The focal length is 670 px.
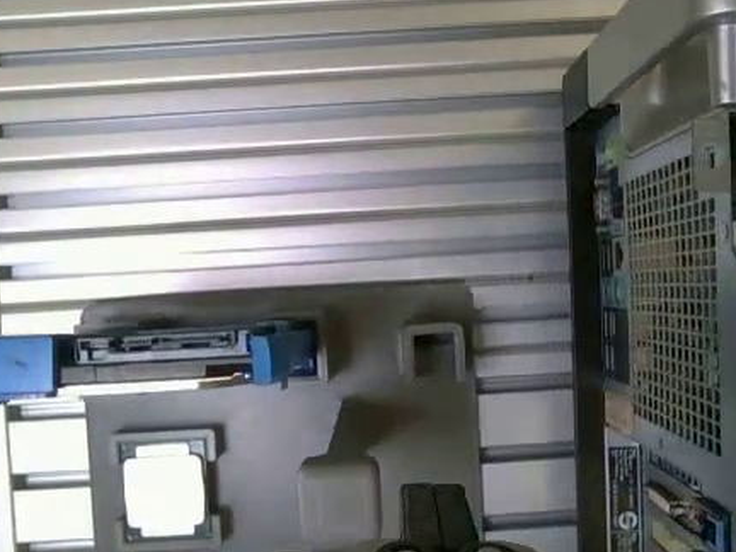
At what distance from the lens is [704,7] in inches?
8.40

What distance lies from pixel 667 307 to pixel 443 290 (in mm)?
128

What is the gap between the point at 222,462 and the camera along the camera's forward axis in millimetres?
366

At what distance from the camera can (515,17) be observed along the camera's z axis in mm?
374

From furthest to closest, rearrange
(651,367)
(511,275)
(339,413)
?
(511,275), (339,413), (651,367)

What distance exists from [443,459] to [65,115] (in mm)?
286

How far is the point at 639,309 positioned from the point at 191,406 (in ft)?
0.777

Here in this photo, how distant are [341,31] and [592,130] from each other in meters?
0.147

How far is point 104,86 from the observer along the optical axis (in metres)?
0.382

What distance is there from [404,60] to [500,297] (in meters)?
0.142

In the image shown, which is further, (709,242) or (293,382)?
(293,382)

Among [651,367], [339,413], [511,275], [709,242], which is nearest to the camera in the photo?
[709,242]

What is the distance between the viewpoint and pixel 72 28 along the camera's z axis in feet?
1.253

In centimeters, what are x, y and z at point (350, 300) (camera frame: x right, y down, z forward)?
(-1.0, 1.4, 37.1)

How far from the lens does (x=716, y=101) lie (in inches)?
8.67

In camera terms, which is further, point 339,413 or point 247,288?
point 247,288

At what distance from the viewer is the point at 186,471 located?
35.3 cm

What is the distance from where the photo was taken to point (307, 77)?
37.7 cm

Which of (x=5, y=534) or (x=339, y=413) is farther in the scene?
(x=5, y=534)

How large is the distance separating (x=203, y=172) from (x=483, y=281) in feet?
0.548

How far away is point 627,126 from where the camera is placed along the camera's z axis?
1.009ft

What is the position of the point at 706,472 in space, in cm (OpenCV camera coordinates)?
(12.5, 7.3, 24.1)

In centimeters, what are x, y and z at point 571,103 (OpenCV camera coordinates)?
(10.6, -8.9, 34.7)
